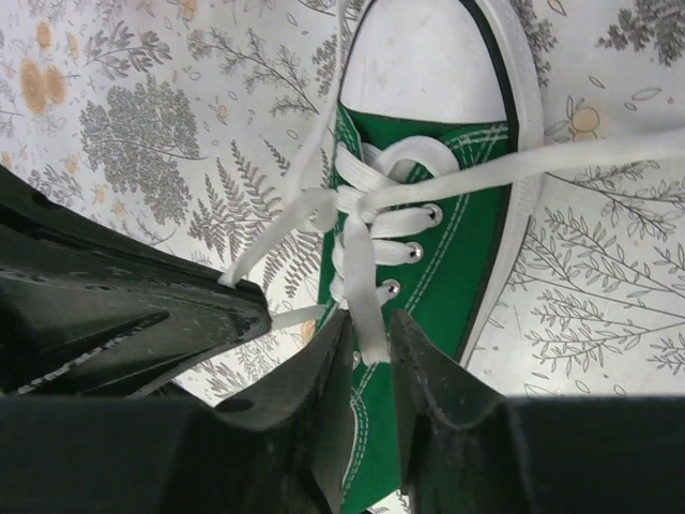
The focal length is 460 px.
What is the distance between the camera and the point at (118,271)? approximately 148 mm
What is the distance between the camera and the point at (653,91)? approximately 162 mm
What is the distance between the camera and the point at (404,167)? approximately 179 mm
What is the distance between the camera and the point at (580,130)? approximately 179 mm
What is the distance between the camera and the point at (213,147)? approximately 310 mm
What is the distance between the camera and the point at (151,33)? approximately 318 mm
In this picture, how far from the camera is the point at (77,227)? approximately 155 mm
